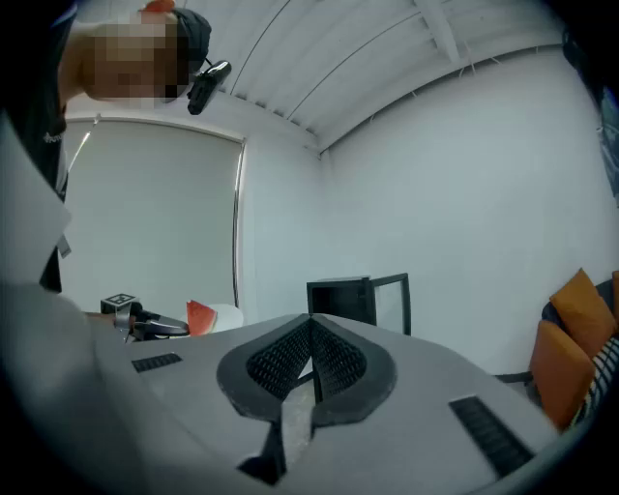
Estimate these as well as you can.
Question: depth of the spot at pixel (313,248) relative to the fridge @ (349,298), how much more
Roughly is fine. Answer in a sentence.
Answer: Depth-wise, the spot at pixel (313,248) exceeds the fridge @ (349,298) by 0.6m.

Question: how far away is the spot at pixel (359,153) from the camera in this shot
Roughly is fine. Answer in a sentence.
Answer: By my estimate, the spot at pixel (359,153) is 1.5m from the camera.

